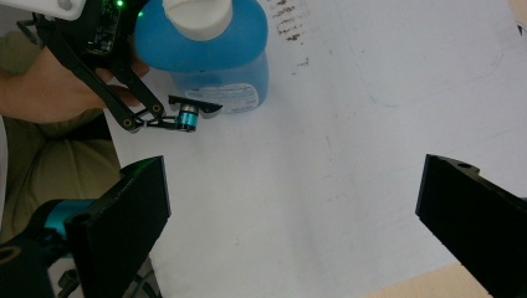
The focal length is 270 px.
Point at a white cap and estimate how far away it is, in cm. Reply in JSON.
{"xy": [200, 18], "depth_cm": 12.6}
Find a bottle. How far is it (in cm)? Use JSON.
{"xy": [200, 37], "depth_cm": 13.8}
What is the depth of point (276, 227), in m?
0.31
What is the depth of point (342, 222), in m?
0.31
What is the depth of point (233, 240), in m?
0.30
